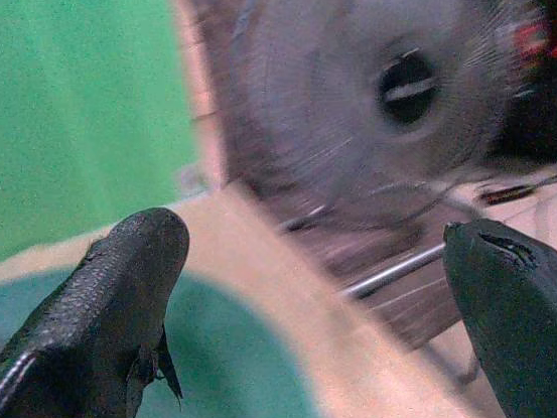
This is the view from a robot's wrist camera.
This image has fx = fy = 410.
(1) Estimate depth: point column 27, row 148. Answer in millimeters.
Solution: 274 mm.
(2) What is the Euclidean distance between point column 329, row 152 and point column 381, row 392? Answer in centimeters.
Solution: 40.9 cm.
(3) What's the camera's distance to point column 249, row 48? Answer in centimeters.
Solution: 49.4 cm.
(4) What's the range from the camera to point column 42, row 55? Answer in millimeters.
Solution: 257 mm.
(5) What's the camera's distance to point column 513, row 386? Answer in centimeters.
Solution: 7.5 cm.
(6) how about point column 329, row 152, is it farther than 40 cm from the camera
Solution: Yep.
